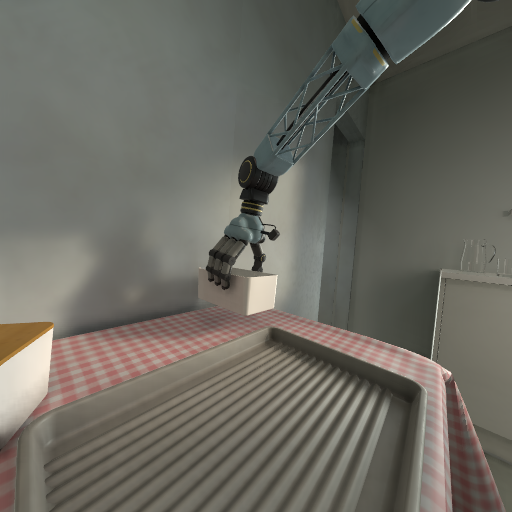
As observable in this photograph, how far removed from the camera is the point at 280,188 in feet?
3.269

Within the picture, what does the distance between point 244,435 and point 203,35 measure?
99.0 cm

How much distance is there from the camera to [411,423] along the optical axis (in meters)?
0.254

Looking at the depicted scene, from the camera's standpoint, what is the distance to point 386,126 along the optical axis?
1.810 m

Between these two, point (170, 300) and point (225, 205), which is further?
point (225, 205)

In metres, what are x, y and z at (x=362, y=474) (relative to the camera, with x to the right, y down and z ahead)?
(0.106, 0.217, 0.202)

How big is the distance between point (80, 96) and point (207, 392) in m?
0.637

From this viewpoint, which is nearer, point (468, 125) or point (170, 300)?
point (170, 300)

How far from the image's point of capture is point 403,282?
171.1 cm

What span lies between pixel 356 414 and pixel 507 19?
2.511 m

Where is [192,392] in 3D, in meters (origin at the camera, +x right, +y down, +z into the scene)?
(-0.092, 0.198, 0.296)

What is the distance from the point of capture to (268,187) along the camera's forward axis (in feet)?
1.743

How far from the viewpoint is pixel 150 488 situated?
17.7 cm

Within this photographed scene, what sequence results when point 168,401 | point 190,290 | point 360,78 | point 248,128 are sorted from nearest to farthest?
point 168,401 → point 360,78 → point 190,290 → point 248,128

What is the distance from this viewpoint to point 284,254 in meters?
1.070

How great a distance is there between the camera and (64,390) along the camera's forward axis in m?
0.288

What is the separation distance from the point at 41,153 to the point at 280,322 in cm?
67.4

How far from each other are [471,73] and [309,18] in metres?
1.335

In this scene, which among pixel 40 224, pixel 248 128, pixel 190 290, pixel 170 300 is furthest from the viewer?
pixel 248 128

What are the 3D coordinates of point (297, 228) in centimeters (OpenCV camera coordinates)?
(23.3, -15.4, 114.5)

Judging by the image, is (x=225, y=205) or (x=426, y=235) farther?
(x=426, y=235)

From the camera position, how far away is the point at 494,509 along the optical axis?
1.291ft

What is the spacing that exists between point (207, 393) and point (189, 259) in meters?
0.436
